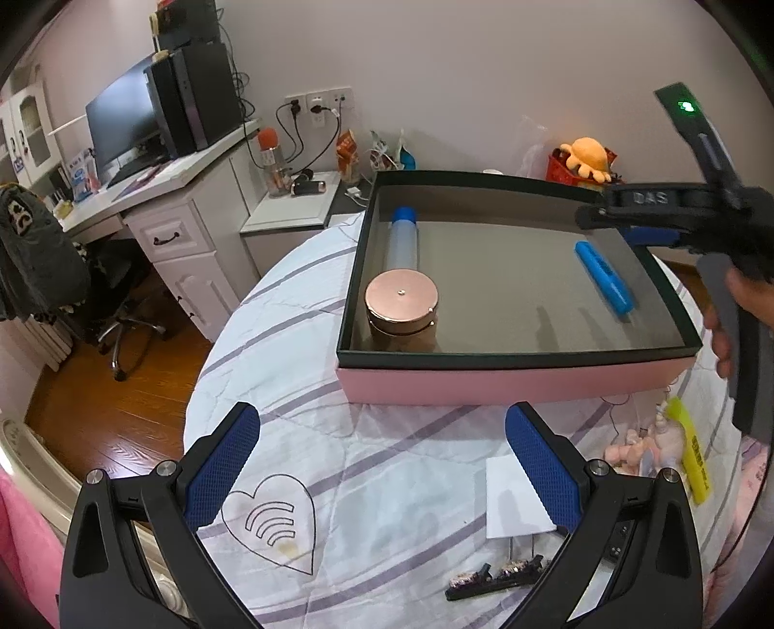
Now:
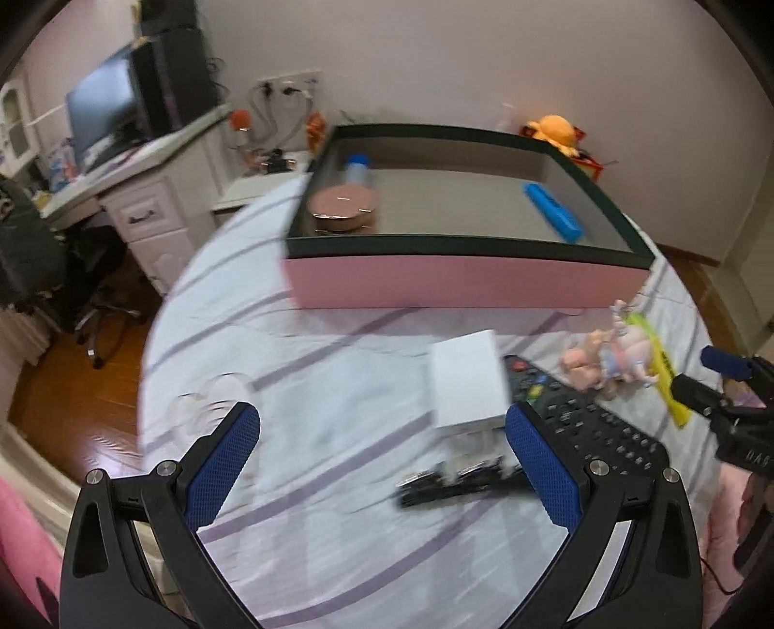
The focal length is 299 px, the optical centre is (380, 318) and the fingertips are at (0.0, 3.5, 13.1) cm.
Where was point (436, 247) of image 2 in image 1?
[493, 364]
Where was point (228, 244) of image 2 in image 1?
[268, 312]
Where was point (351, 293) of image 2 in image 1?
[408, 396]
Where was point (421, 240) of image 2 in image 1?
[479, 359]
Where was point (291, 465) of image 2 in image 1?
[350, 566]
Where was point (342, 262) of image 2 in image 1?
[403, 375]
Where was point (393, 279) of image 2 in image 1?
[452, 388]
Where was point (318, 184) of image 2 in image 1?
[367, 257]
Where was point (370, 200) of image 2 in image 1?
[429, 294]
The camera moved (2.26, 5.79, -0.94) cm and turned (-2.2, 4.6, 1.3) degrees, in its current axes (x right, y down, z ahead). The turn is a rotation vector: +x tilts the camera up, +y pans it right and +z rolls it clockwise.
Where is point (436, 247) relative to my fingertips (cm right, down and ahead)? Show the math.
Same point in image 1: (493, 364)
Lens distortion: small
Corrected for the turn = (493, 364) rotated by (2.2, -4.6, -1.3) degrees = (467, 349)
Parallax in y = 349 - 247 = 102 px
Pixels from centre = 349 - 318 = 31 px
Depth = (focal length * move down - pixels from centre * move ahead) / parallax = (299 * 5.79 - 31 * (-0.94)) / 102 = (1731.21 - (-29.14)) / 102 = 1760.35 / 102 = 17.3 cm
Right of the camera: about 3.4 cm
Down from the camera: about -4.2 cm
From the fingertips = (right, down, depth) - fingertips = (3.4, -4.2, 17.3) - (0.0, 3.5, 13.1) = (3.4, -7.7, 4.2) cm
Between the fingers? no
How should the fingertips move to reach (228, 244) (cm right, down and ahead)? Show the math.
Same point in image 1: (268, 312)
Lens distortion: too large to triangulate
Depth by eye: about 25.3 cm
Right of the camera: about -14.5 cm
Down from the camera: about -7.1 cm
From the fingertips = (right, down, depth) - fingertips = (-14.5, -7.1, 25.3) - (0.0, 3.5, 13.1) = (-14.5, -10.6, 12.2) cm
Between the fingers? no
